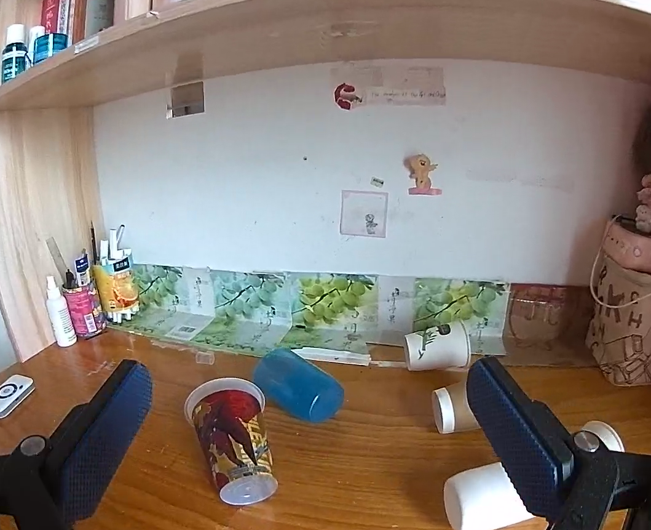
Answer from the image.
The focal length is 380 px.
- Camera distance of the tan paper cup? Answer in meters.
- around 0.374 m
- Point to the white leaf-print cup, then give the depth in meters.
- <437, 345>, 0.494 m
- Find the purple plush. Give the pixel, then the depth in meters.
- There isn't a purple plush in this view.
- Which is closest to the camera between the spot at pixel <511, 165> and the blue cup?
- the blue cup
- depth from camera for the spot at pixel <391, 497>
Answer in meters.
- around 0.314 m
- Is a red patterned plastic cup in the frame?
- yes
